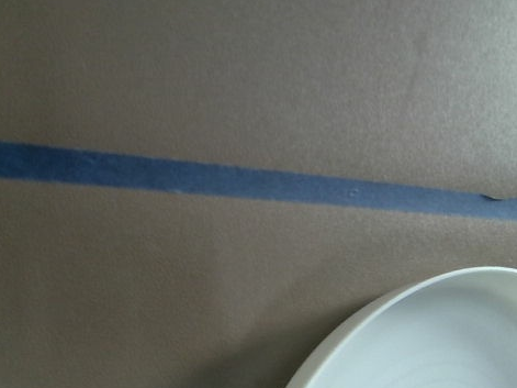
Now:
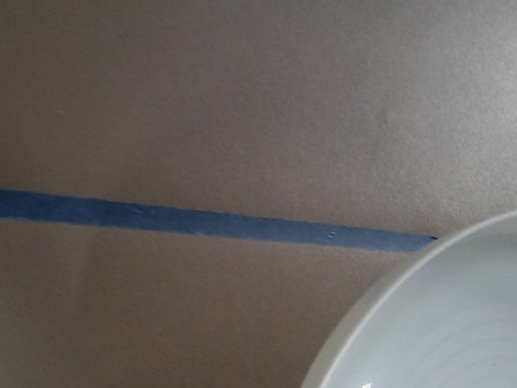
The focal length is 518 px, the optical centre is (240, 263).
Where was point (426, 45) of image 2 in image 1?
out of view
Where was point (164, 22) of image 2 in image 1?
out of view
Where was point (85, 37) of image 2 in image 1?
out of view
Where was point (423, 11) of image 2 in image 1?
out of view
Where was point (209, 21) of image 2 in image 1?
out of view
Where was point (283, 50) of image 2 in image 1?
out of view
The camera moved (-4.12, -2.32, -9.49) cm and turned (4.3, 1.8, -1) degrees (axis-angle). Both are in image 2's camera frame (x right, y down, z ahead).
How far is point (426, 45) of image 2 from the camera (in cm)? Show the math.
In image 1: out of view, so can't triangulate
Depth ~ 25.8 cm
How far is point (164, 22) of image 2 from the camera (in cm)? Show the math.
In image 1: out of view, so can't triangulate
Depth ~ 20.1 cm
